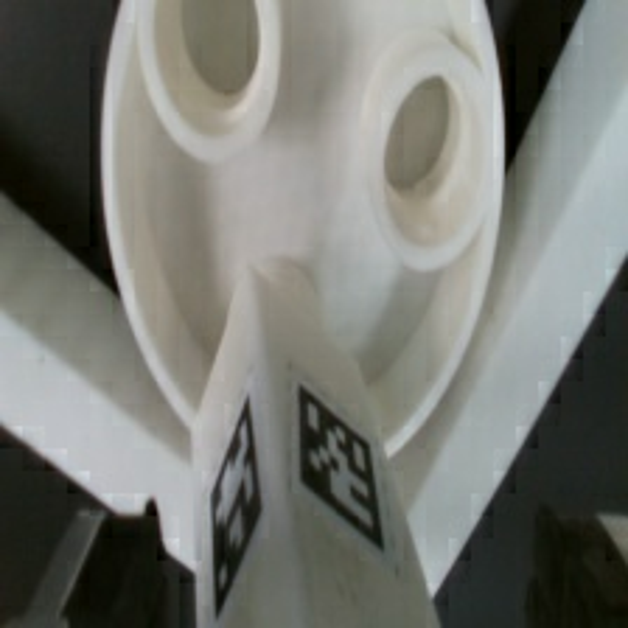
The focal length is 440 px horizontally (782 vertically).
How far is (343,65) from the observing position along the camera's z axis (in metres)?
0.126

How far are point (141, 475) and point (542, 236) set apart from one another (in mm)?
120

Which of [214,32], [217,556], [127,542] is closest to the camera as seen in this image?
[127,542]

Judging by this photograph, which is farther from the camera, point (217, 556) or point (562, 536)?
point (217, 556)

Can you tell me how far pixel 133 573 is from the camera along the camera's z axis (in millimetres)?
73

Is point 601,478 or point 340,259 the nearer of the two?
point 340,259

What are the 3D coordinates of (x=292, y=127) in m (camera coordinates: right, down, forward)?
(-0.007, -0.030, 0.129)

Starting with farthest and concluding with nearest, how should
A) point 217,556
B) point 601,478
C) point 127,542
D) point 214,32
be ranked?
point 601,478 > point 214,32 > point 217,556 > point 127,542

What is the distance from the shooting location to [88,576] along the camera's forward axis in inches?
2.70

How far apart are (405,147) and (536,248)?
4.0 centimetres

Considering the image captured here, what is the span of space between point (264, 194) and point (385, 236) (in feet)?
0.129

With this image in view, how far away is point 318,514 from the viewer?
0.083 metres

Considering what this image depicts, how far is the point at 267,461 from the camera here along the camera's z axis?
0.285ft

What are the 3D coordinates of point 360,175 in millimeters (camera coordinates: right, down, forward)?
(13, -23, 134)

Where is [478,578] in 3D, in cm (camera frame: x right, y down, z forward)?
(6.8, 6.5, 18.9)

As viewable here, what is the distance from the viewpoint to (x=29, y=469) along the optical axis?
0.164 meters

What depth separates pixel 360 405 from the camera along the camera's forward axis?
113 millimetres

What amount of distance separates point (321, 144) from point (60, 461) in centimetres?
9.2

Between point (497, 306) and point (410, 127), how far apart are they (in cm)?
3.9

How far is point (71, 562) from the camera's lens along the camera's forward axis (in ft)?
0.228

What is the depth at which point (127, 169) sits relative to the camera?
11.5 centimetres

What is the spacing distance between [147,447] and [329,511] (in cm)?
6.8

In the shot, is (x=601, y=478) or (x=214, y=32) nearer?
(x=214, y=32)
